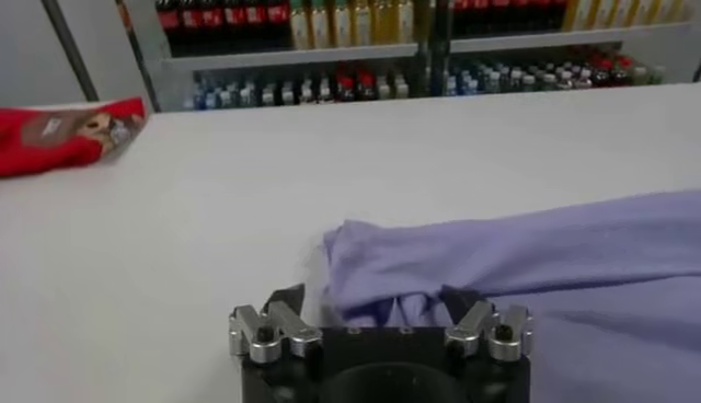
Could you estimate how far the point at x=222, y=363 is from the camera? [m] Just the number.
0.222
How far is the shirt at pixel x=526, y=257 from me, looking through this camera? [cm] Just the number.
27.1
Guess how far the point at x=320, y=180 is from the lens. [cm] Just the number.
38.9
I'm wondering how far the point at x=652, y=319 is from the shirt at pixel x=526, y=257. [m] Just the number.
0.081
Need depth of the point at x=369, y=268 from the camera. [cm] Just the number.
27.4
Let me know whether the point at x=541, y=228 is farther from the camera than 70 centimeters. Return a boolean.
False
